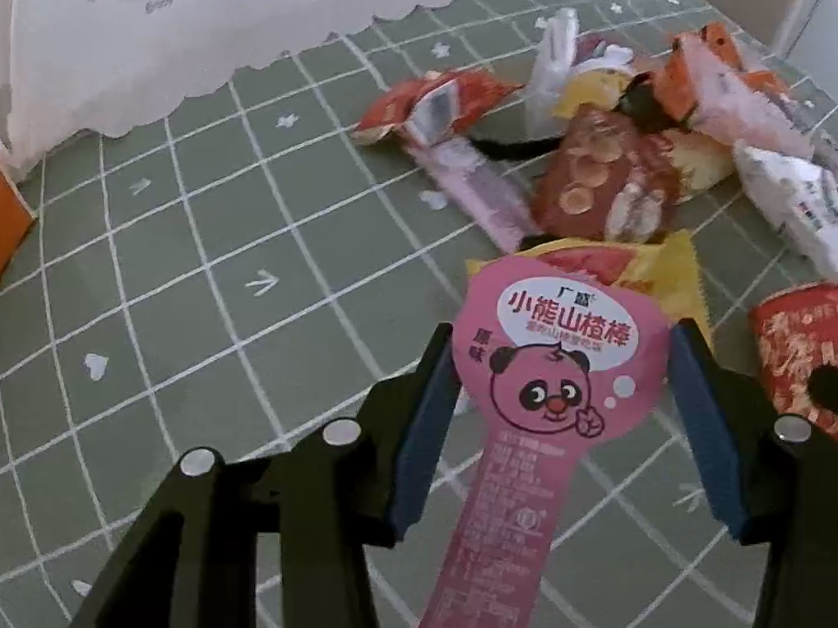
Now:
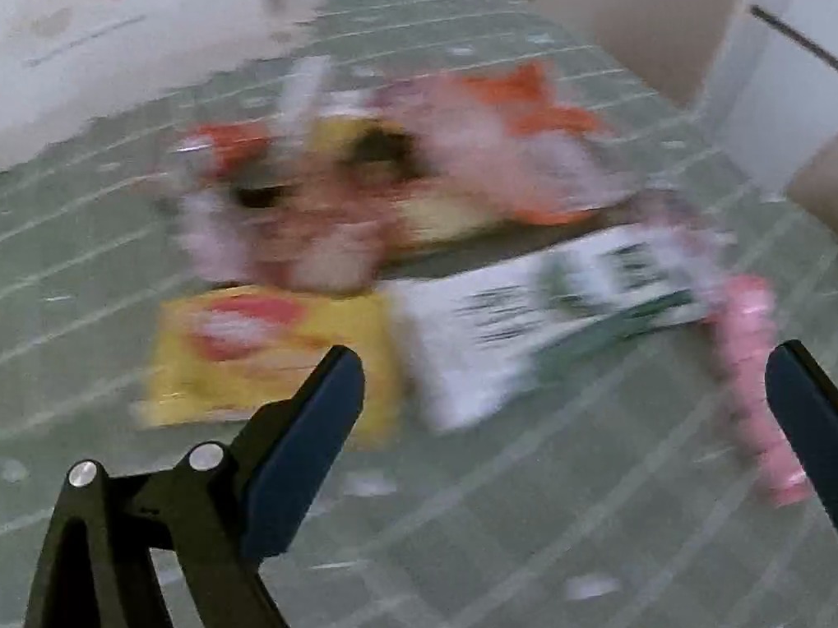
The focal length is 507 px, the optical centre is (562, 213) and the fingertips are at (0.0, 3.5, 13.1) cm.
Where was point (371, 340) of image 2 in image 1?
[685, 280]
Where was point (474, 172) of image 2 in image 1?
[731, 127]
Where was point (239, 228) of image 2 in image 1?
[501, 181]
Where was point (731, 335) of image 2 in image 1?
out of view
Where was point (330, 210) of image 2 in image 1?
[620, 160]
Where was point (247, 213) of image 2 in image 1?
[502, 165]
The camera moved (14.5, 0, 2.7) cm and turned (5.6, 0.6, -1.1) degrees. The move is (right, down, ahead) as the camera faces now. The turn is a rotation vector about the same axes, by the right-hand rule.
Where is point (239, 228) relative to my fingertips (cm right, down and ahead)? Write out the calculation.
Match in image 1: (501, 181)
Lens distortion: too large to triangulate
Depth by eye ≈ 24.2 cm
Right of the camera ≈ -18.1 cm
Down from the camera ≈ 0.8 cm
From the fingertips = (right, down, depth) - fingertips = (-18.1, 0.8, 24.2) - (0.0, 3.5, 13.1) = (-18.1, -2.7, 11.1) cm
Would closing now pinch that exact spot? no
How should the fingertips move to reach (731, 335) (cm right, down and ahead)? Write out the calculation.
Match in image 1: out of view, so can't triangulate
Depth by eye ≈ 28.3 cm
Right of the camera ≈ 10.0 cm
Down from the camera ≈ 7.3 cm
From the fingertips = (right, down, depth) - fingertips = (10.0, 7.3, 28.3) - (0.0, 3.5, 13.1) = (10.0, 3.8, 15.2) cm
Would closing now pinch that exact spot? no
